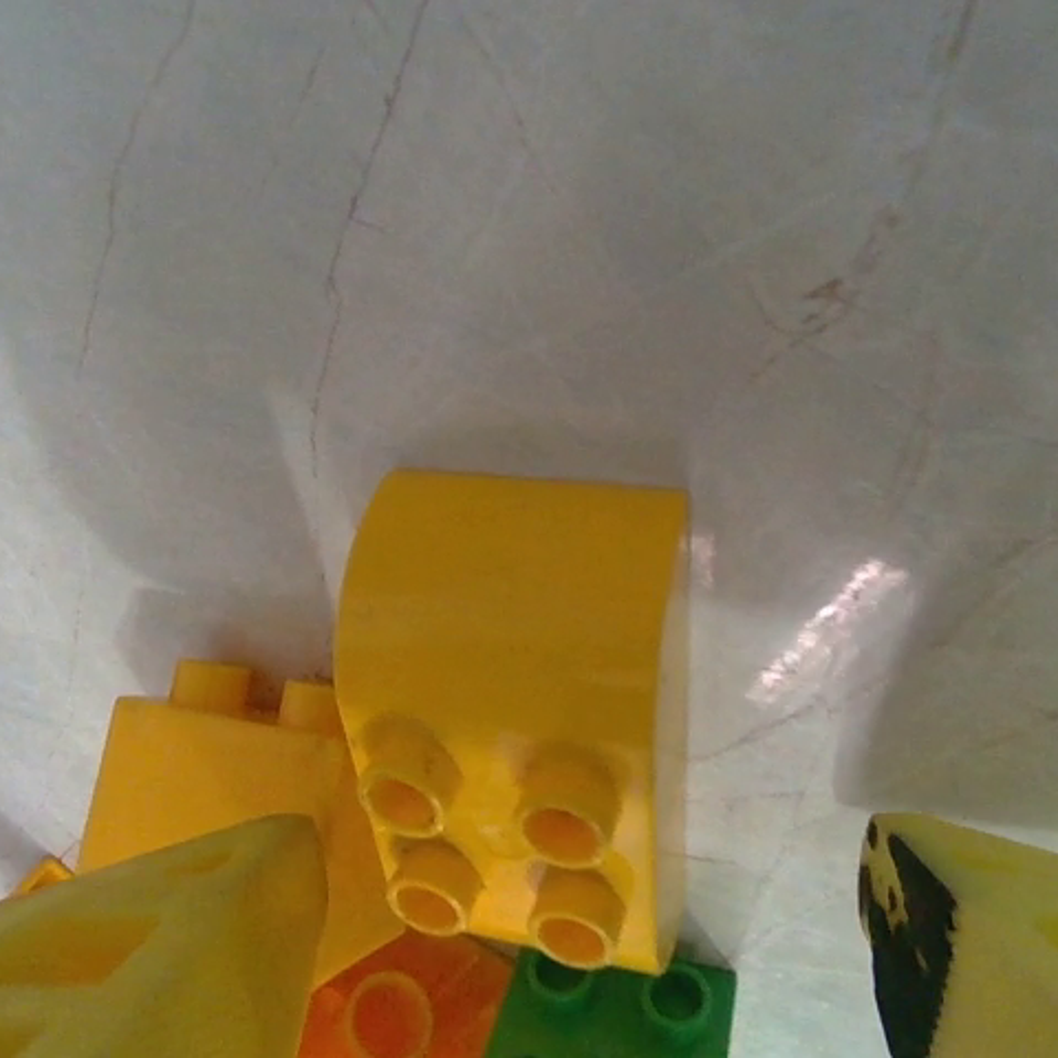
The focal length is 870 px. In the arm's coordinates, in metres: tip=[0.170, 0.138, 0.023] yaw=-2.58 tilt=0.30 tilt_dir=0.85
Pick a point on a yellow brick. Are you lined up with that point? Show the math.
Yellow brick: at (508, 706)
Where the gripper would land: (589, 858)
Gap right in the picture: about -0.007 m
Gap up in the picture: about 0.023 m
Picture right, in the arm's axes = (cos(yaw), sin(yaw)) = (cos(-2.58), sin(-2.58)) = (-0.846, -0.533)
Picture up, in the arm's axes = (-sin(yaw), cos(yaw)) = (0.533, -0.846)
Move = gap right * picture right + gap up * picture up = -0.007 * (-0.846, -0.533) + 0.023 * (0.533, -0.846) = (0.018, -0.016) m
Target = tip + move = (0.170, 0.138) + (0.018, -0.016) = (0.188, 0.122) m
Distance to move = sqrt(0.018^2 + (-0.016)^2) = 0.024 m
Lined up (within 0.02 m)? 0.024 >= 0.02, so no
